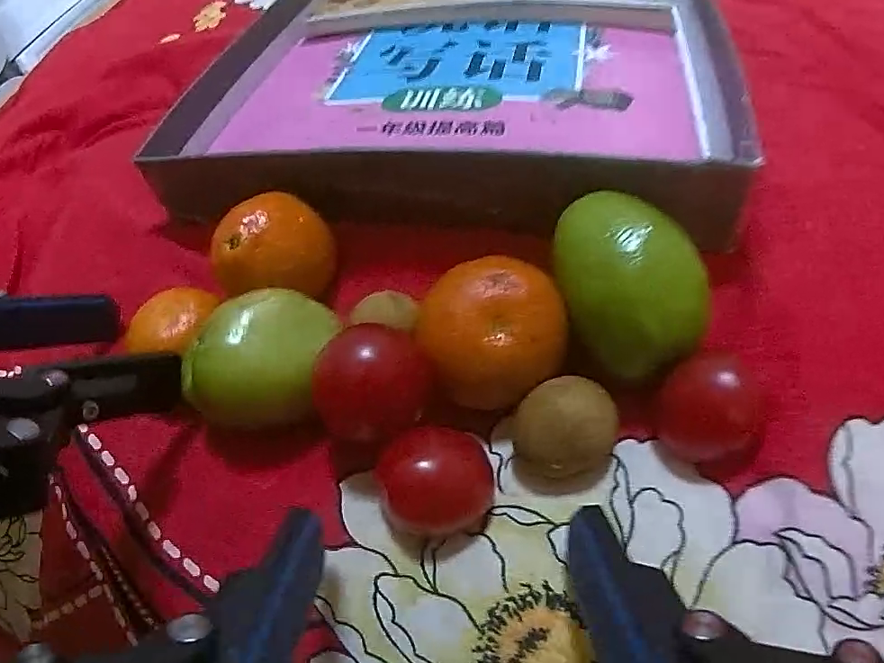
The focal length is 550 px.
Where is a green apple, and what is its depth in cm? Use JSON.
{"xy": [252, 357], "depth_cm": 14.2}
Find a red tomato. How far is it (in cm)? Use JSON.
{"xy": [437, 479], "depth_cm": 12.9}
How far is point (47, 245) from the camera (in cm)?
22.5
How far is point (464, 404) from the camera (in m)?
0.148
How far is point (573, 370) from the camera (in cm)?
14.8
